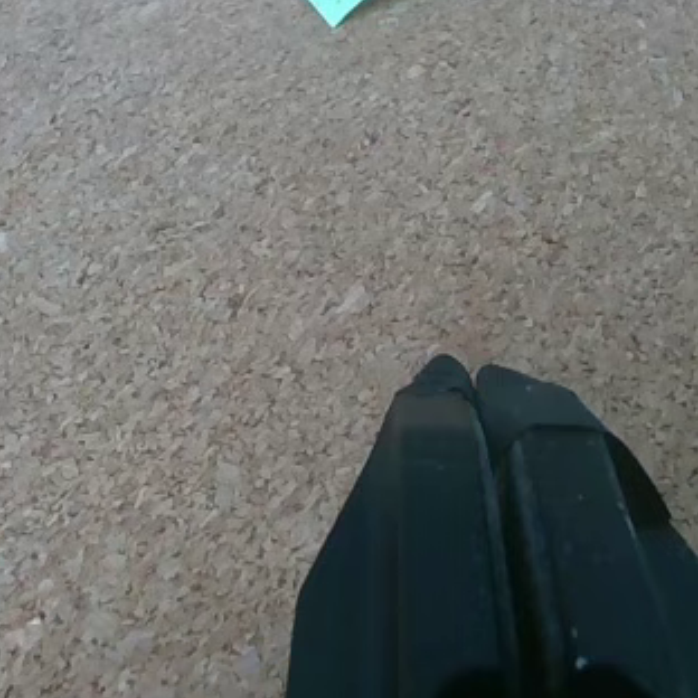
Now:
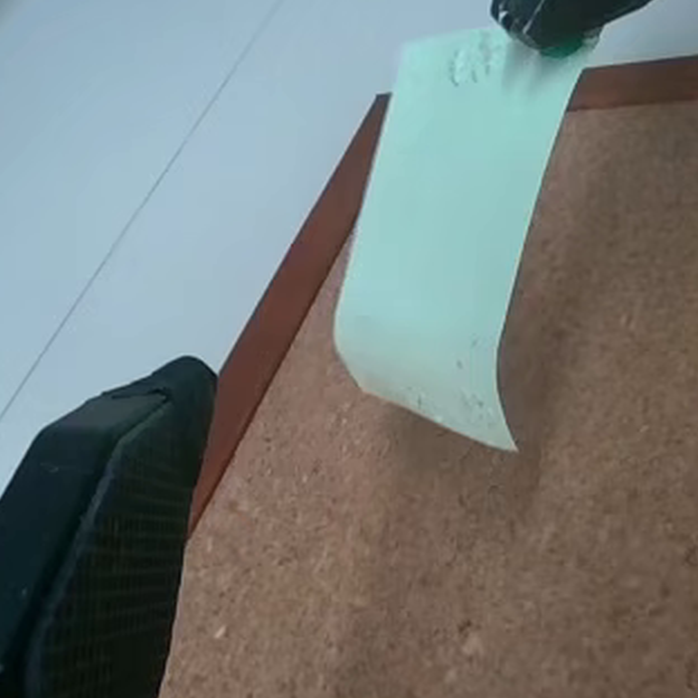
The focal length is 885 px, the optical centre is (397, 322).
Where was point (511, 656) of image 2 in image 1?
[33, 256]
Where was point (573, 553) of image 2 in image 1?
[144, 173]
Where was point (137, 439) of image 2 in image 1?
on the gripper
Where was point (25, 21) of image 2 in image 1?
out of view
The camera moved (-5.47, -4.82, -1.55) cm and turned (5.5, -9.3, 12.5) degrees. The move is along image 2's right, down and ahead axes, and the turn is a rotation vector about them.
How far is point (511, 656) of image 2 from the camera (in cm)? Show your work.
In image 1: (33, 256)
Lens distortion: small
Corrected for the turn = (33, 256) rotated by (-5.5, 9.3, -12.5) degrees = (194, 403)
Shift in x = 194 - 511 = -317 px
Pixels from centre = 194 - 397 = -203 px
Depth = (focal length × move right - pixels from centre × move ahead) / shift = (885 × (-5.47) - (-203) × (-1.55)) / (-317) = (-4840.95 - 314.65) / (-317) = -5155.6 / (-317) = 16.3 cm
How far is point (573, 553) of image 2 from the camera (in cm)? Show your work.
In image 1: (144, 173)
Lens distortion: small
Corrected for the turn = (144, 173) rotated by (-5.5, 9.3, -12.5) degrees = (278, 303)
Shift in x = 278 - 573 = -295 px
Pixels from centre = 278 - 397 = -119 px
Depth = (focal length × move right - pixels from centre × move ahead) / shift = (885 × (-5.47) - (-119) × (-1.55)) / (-295) = (-4840.95 - 184.45) / (-295) = -5025.4 / (-295) = 17.0 cm
